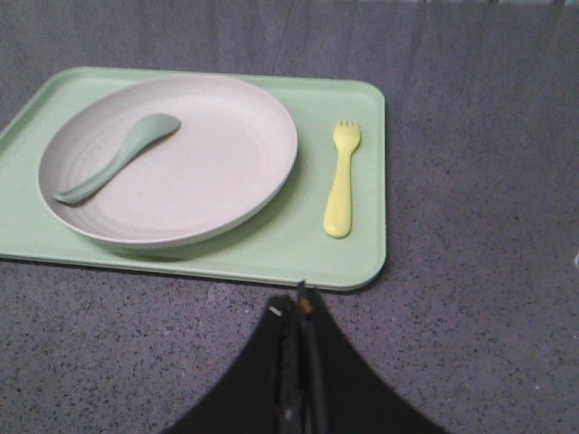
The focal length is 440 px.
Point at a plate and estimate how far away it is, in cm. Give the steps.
Position in the image: (204, 180)
Edge pixels: (39, 186), (297, 137)
Apparent span = √((297 − 39)² + (186 − 137)²) = 263 px
Actual span ≈ 22.0 cm
Depth = focal length × actual span / apparent span = 440 × 22.0 / 263 = 36.8 cm
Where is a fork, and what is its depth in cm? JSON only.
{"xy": [346, 130], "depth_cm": 43.5}
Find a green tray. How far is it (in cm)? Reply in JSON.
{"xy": [282, 246], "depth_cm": 35.3}
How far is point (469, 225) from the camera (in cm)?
36.4
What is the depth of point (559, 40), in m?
0.57
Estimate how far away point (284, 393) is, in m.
0.07
